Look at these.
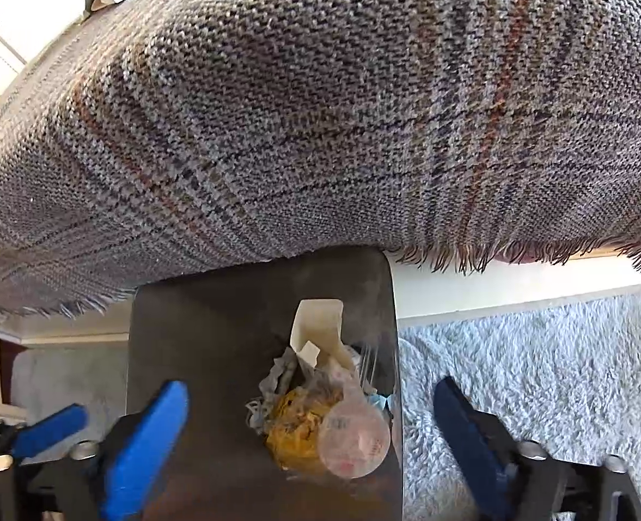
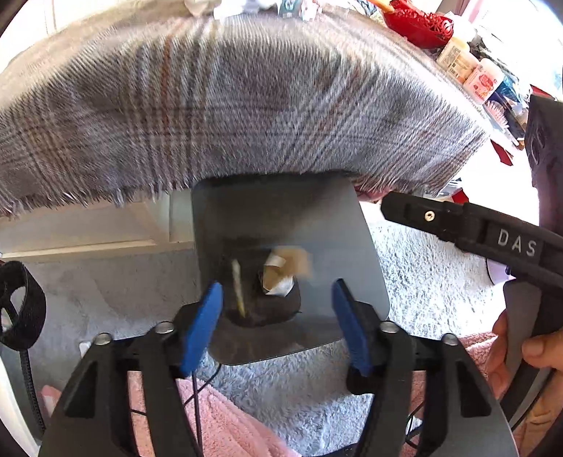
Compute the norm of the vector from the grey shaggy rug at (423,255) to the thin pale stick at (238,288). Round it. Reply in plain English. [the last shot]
Between the grey shaggy rug at (423,255) and the thin pale stick at (238,288), the distance is 0.58 metres.

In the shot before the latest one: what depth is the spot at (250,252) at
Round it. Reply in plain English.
From the lens, the spot at (250,252) is about 0.17 metres away.

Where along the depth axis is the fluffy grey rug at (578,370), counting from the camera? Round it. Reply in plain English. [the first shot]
The estimated depth of the fluffy grey rug at (578,370) from the camera is 0.31 metres.

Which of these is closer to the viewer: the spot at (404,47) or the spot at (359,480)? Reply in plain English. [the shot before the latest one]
In the depth comparison of the spot at (404,47) and the spot at (359,480), the closer one is the spot at (404,47).

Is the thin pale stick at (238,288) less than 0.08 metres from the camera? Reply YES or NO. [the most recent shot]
NO

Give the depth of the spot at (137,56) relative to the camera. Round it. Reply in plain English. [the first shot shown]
The image puts the spot at (137,56) at a depth of 0.07 metres.

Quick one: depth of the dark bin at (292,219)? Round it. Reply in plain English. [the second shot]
The camera is separated from the dark bin at (292,219) by 0.23 metres.

